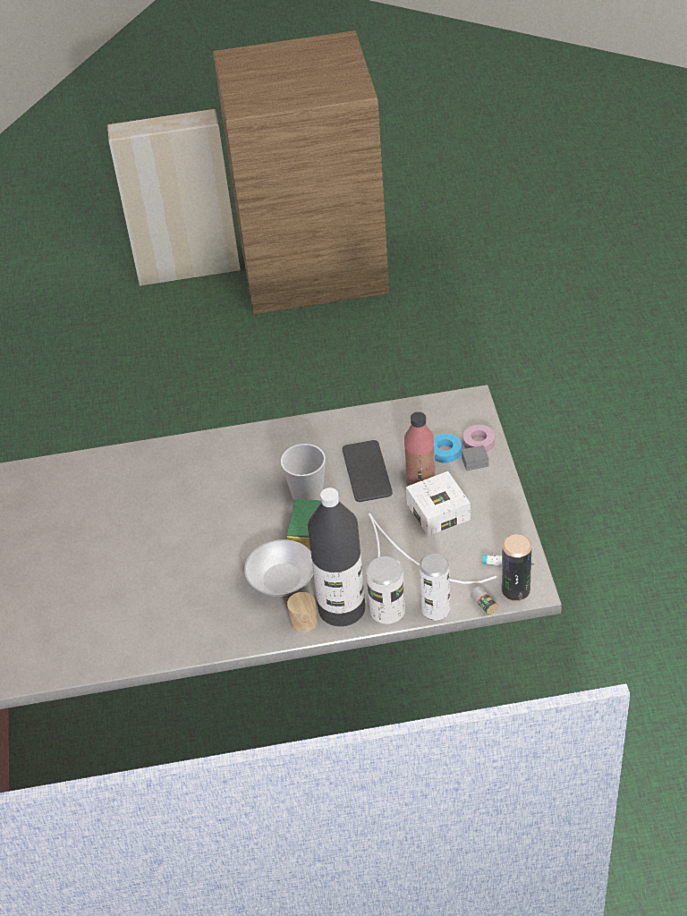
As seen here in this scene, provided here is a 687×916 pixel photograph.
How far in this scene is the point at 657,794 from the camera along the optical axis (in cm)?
328.5

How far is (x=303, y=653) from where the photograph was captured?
8.948 feet

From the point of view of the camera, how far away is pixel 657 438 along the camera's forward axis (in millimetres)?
4034

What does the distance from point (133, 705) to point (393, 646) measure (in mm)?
634

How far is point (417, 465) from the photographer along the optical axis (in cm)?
290.5

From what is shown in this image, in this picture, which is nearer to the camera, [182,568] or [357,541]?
[357,541]

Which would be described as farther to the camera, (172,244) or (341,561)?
(172,244)

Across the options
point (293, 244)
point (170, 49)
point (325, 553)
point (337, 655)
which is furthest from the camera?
point (170, 49)

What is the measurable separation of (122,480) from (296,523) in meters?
0.403

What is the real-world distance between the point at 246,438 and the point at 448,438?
419 millimetres

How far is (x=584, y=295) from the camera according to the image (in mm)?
4463

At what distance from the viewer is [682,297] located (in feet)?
14.528

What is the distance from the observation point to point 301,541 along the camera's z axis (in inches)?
112.74

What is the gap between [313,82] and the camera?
13.492 feet

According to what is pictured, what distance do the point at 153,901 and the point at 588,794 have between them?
769 mm

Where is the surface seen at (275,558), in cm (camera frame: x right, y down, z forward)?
(-13.1, 19.2, 285.3)

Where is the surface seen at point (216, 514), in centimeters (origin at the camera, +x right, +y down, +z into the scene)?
(-25.0, 11.2, 295.7)
